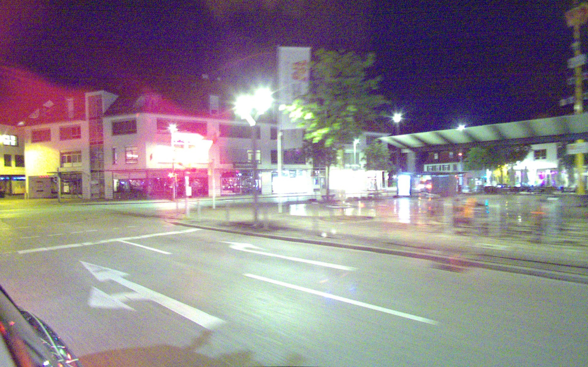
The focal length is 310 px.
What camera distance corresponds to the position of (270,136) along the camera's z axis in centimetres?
4463

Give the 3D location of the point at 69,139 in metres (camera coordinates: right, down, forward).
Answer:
(-29.53, -5.56, 40.92)

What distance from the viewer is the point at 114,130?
3832 cm

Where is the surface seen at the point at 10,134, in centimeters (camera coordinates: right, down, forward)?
(-4338, -731, 4745)

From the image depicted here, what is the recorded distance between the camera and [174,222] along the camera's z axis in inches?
562

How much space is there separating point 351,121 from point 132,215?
15.3 m

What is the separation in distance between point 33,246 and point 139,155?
30468 mm

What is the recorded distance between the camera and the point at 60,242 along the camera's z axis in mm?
9049

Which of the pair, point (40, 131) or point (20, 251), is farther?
point (40, 131)

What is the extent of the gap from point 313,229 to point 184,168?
32.2m

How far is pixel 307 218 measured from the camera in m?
12.3

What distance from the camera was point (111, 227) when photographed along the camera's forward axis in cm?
1311

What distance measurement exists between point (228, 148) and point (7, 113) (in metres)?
45.2

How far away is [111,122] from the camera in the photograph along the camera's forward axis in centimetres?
3819

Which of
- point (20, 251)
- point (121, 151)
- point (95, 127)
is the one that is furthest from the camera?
point (95, 127)

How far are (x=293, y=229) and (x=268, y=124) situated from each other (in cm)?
3528

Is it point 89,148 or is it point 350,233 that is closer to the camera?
point 350,233

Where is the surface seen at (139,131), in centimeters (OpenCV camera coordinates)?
(-1799, -600, 3660)

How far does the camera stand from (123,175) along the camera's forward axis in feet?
123

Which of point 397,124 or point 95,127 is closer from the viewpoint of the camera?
point 397,124

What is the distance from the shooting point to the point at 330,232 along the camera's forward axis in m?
9.05

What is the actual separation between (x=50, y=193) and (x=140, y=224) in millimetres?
43738

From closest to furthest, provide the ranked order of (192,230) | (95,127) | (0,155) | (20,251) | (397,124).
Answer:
(20,251), (192,230), (397,124), (95,127), (0,155)
